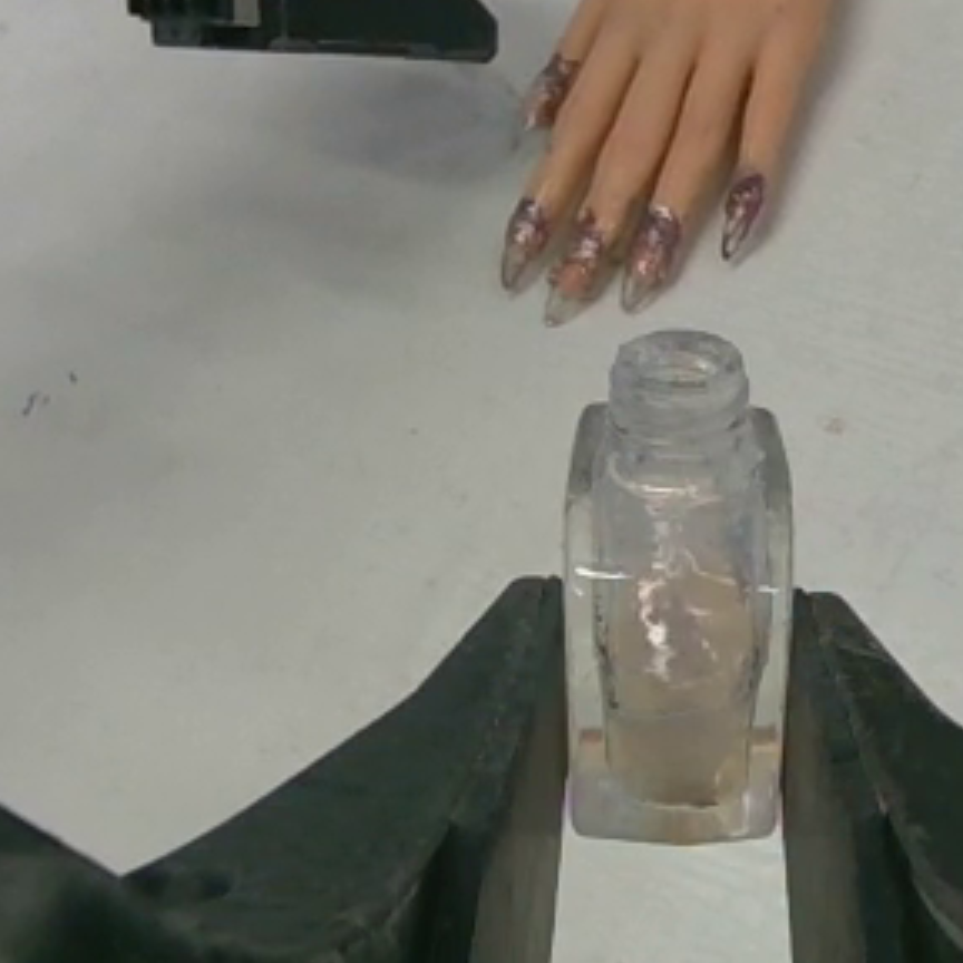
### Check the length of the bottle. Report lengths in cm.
4.6

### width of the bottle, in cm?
2.0

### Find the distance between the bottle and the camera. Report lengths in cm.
12.4

